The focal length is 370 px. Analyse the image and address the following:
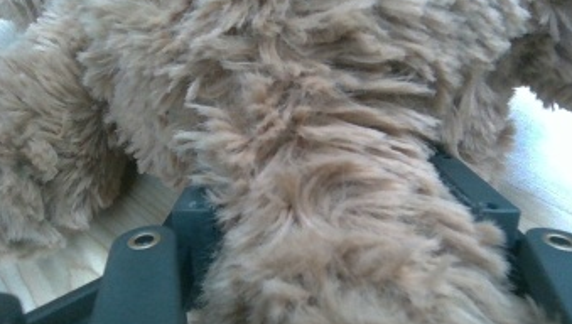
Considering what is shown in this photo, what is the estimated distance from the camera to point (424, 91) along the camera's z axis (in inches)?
3.14

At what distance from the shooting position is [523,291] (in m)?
0.07

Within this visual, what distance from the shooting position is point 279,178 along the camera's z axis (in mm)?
74

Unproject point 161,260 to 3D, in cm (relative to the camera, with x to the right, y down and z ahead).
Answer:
(-2.2, 1.8, 6.6)

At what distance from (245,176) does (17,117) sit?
0.09m

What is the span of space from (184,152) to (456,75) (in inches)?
2.57

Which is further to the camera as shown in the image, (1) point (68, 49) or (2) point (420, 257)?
(1) point (68, 49)

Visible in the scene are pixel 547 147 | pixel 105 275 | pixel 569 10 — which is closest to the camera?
pixel 105 275

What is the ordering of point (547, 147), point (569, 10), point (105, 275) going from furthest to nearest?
point (547, 147) → point (569, 10) → point (105, 275)

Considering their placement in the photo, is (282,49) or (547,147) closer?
(282,49)

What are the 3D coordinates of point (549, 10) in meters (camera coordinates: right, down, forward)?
(0.068, -0.039, 0.091)

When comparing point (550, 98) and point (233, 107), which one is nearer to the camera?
point (233, 107)

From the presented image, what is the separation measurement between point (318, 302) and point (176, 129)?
0.175 ft

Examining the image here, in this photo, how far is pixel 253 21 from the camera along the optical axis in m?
0.08

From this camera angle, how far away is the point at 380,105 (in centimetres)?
8.0

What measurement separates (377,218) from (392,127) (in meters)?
0.02

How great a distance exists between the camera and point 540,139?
0.541 feet

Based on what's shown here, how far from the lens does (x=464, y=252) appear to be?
0.220ft

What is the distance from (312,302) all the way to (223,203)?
2.7cm

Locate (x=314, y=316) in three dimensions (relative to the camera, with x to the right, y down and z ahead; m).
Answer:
(0.005, 0.026, 0.062)

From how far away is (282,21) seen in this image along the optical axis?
0.251ft

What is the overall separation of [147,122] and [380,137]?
59 millimetres

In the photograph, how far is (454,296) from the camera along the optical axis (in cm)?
6.2
